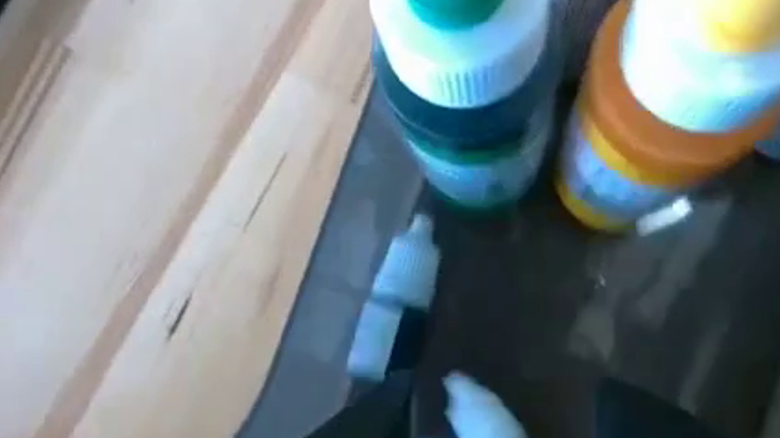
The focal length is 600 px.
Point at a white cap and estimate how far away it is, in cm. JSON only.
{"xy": [407, 276], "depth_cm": 16.3}
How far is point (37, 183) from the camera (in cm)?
19.4
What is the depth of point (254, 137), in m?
0.190
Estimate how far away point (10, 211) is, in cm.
19.4
